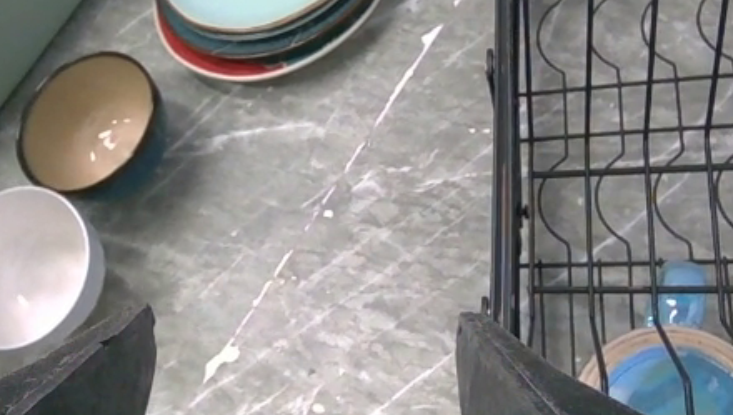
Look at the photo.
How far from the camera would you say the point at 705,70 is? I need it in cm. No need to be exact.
Approximately 50cm.
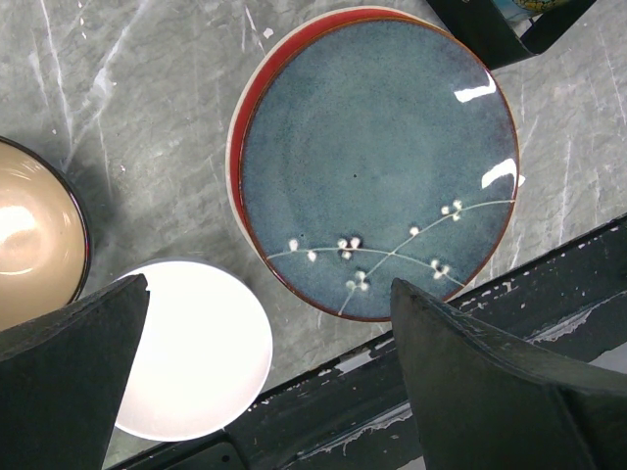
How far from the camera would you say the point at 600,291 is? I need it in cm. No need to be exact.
Approximately 42cm.
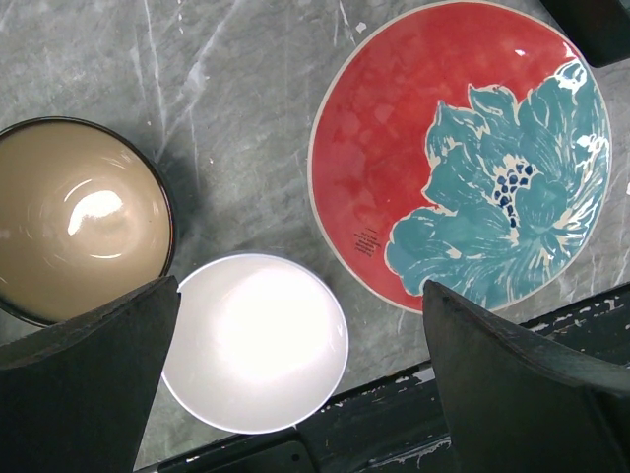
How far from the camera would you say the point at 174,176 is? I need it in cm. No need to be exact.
Approximately 31cm.
